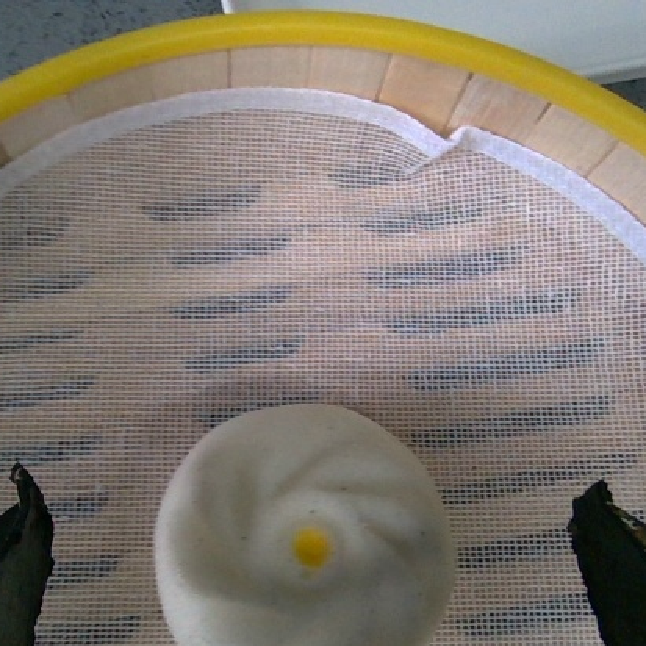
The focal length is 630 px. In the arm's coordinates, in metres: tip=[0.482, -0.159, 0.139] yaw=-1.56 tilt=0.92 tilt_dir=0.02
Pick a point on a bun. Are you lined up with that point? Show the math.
Bun: at (304, 552)
Spot straight below the gripper: (305, 516)
Error right in the image ≈ -0.001 m
Error up in the image ≈ -0.006 m
Image right, in the arm's axes = (cos(yaw), sin(yaw)) = (cos(-1.56), sin(-1.56)) = (0.011, -1.000)
Image up, in the arm's axes = (-sin(yaw), cos(yaw)) = (1.000, 0.011)
Move = error right × image right + error up × image up = -0.001 × (0.011, -1.000) + (-0.006) × (1.000, 0.011) = (-0.006, 0.001) m
Goal = tip + move = (0.482, -0.159) + (-0.006, 0.001) = (0.476, -0.158) m
Length of the move = √((-0.006)² + 0.001²) = 0.006 m
Lined up (within 0.02 m)? 0.006 < 0.02, so yes
